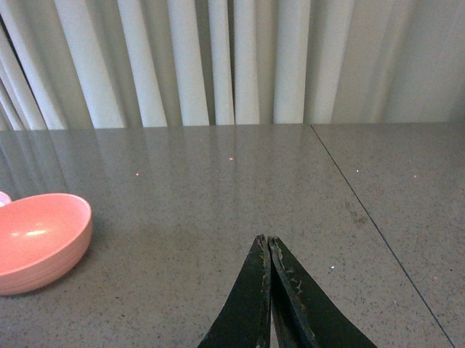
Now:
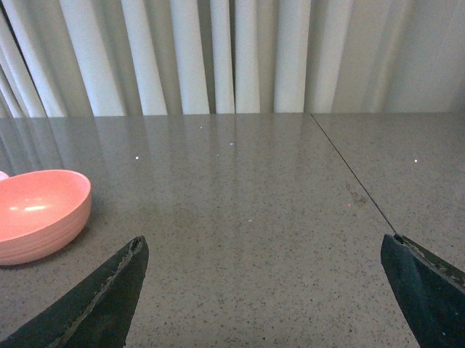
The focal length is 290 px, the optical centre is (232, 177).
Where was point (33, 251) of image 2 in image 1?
[35, 282]
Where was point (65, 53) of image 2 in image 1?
[64, 66]
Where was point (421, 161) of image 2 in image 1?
[420, 176]
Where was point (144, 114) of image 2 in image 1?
[144, 125]
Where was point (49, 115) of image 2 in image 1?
[50, 127]
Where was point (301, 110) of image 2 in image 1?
[300, 121]
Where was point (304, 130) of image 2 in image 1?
[304, 143]
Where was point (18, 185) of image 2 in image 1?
[19, 210]
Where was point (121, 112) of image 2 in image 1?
[121, 123]
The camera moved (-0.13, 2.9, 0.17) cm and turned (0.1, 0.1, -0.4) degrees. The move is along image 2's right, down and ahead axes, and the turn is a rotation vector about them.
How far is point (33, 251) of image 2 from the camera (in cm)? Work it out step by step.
Match in image 1: (35, 282)
Lens distortion: small
Corrected for the turn = (35, 282) rotated by (-0.1, -0.1, 0.4) degrees = (33, 281)
Disparity in y = 281 - 251 = 30 px
Pixels from centre = 281 - 177 = 104 px
Depth = (focal length * move down - pixels from centre * move ahead) / disparity = (290 * 2.9 - 104 * 0.17) / 30 = (841 - 17.68) / 30 = 823.32 / 30 = 27.4 cm
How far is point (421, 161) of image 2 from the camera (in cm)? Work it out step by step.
Match in image 1: (420, 176)
Lens distortion: small
Corrected for the turn = (420, 176) rotated by (-0.1, -0.1, 0.4) degrees = (419, 178)
Disparity in y = 178 - 161 = 17 px
Pixels from centre = 178 - 177 = 1 px
Depth = (focal length * move down - pixels from centre * move ahead) / disparity = (290 * 2.9 - 1 * 0.17) / 17 = (841 - 0.17) / 17 = 840.83 / 17 = 49.5 cm
